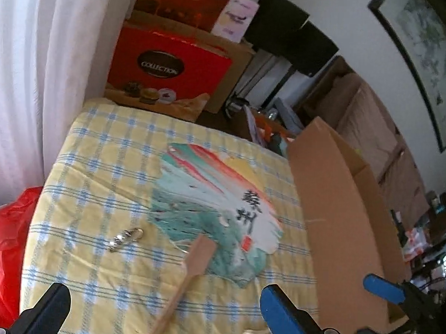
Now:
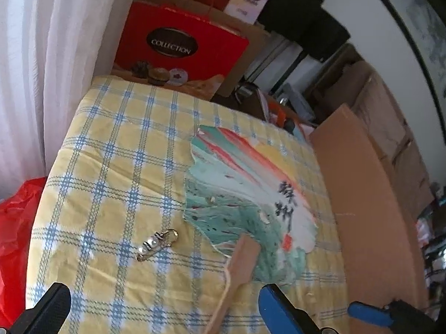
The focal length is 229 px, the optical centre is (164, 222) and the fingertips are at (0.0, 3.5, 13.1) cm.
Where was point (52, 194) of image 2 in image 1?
[46, 199]
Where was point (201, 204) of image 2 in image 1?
[164, 209]
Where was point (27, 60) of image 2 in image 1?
[29, 89]
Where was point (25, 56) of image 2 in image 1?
[27, 86]
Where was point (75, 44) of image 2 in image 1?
[67, 76]
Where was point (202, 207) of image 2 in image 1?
[165, 211]
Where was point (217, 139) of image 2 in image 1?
[187, 155]
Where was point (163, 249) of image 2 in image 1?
[130, 243]
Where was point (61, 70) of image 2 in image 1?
[56, 98]
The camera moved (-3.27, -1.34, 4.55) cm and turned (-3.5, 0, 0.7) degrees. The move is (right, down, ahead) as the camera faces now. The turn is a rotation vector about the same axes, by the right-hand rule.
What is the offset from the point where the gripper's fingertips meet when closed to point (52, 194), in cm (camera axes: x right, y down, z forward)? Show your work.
In image 1: (46, 199)
Lens distortion: too large to triangulate
Estimated depth ≈ 17.3 cm
Right of the camera ≈ -9.2 cm
Down from the camera ≈ -2.3 cm
From the fingertips = (right, down, depth) - fingertips = (-9.2, -2.3, 17.3) - (0.0, 3.5, 13.1) = (-9.2, -5.8, 4.2) cm
Would closing now pinch that exact spot? no
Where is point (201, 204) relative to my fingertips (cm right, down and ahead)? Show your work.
In image 1: (164, 209)
Lens distortion: small
Corrected for the turn = (164, 209) rotated by (3.5, 0, -0.7) degrees = (164, 195)
Disparity in x = 164 - 201 = -37 px
Pixels from centre = 164 - 164 = 0 px
Depth = (focal length × move right - pixels from centre × move ahead) / disparity = (229 × (-3.27) - 0 × 4.55) / (-37) = (-748.83 - 0) / (-37) = -748.83 / (-37) = 20.2 cm
Right of the camera = (x - centre x) × depth / focal length = (201 - 164) × 20.2 / 229 = 3.3 cm
Down from the camera = (y - centre y) × depth / focal length = (204 - 222) × 20.2 / 229 = -1.6 cm
From the fingertips = (right, down, depth) - fingertips = (3.3, -1.6, 20.2) - (0.0, 3.5, 13.1) = (3.3, -5.1, 7.1) cm
Would closing now pinch that exact spot? no
